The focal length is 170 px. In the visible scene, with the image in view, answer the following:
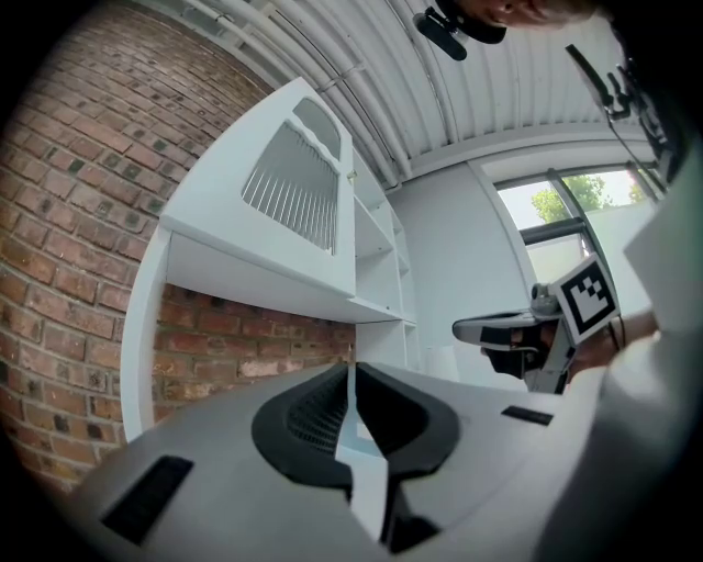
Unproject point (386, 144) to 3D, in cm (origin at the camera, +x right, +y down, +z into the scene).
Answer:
(29.5, -111.7, 111.4)

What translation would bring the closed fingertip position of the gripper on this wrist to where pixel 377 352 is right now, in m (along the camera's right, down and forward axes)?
(0.108, 0.254, 0.557)

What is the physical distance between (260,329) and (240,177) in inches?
17.04

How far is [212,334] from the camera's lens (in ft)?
1.111

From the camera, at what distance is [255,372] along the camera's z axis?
0.408 metres

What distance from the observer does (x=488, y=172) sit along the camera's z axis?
4.082 ft

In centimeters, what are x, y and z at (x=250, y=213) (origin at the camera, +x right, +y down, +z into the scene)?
(-11.1, -7.6, 16.3)

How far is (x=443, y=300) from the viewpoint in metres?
1.126

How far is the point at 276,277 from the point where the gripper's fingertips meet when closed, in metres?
0.158

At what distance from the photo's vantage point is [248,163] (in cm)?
16.4

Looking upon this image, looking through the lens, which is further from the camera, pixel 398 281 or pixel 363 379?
pixel 398 281

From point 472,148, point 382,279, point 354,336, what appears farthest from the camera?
point 472,148

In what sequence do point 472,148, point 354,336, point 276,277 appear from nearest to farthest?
1. point 276,277
2. point 354,336
3. point 472,148

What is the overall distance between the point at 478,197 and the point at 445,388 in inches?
68.16

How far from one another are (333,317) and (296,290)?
333 millimetres

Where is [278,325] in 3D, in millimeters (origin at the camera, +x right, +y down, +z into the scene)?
(-236, 148, 514)

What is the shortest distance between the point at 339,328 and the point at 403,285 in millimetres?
461

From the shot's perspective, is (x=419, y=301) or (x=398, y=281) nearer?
(x=398, y=281)

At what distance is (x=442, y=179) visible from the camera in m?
1.401

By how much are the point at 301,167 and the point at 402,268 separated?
0.808 meters

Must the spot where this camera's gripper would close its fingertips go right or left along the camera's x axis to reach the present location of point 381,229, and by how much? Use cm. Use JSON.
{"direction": "right", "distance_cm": 11.8}

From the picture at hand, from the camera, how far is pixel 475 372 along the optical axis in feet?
2.825

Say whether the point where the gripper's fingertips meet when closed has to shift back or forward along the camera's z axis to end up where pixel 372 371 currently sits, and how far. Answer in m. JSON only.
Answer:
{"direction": "back", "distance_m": 0.018}

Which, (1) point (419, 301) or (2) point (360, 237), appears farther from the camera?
(1) point (419, 301)

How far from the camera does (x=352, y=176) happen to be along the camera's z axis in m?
0.403

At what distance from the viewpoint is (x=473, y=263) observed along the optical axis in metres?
1.066

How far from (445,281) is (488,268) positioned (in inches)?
13.22
